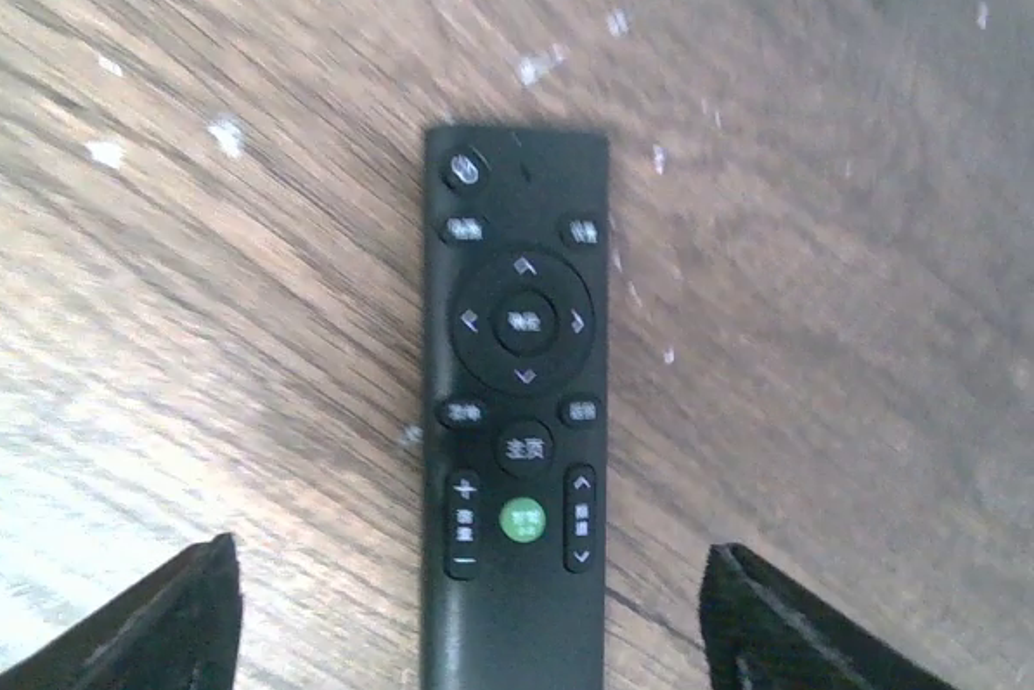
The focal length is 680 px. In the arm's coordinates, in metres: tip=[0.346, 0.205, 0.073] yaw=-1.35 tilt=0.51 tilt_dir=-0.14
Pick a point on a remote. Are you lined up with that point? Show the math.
Remote: at (518, 446)
Spot straight below the gripper: (449, 523)
Error right in the image ≈ 0.013 m
Error up in the image ≈ 0.014 m
Image right, in the arm's axes = (cos(yaw), sin(yaw)) = (cos(-1.35), sin(-1.35)) = (0.219, -0.976)
Image up, in the arm's axes = (-sin(yaw), cos(yaw)) = (0.976, 0.219)
Move = error right × image right + error up × image up = 0.013 × (0.219, -0.976) + 0.014 × (0.976, 0.219) = (0.017, -0.010) m
Target = tip + move = (0.346, 0.205) + (0.017, -0.010) = (0.363, 0.195) m
Distance to move = √(0.017² + (-0.010)²) = 0.01972 m
Lined up (within 0.02 m)? 0.01972 < 0.02, so yes
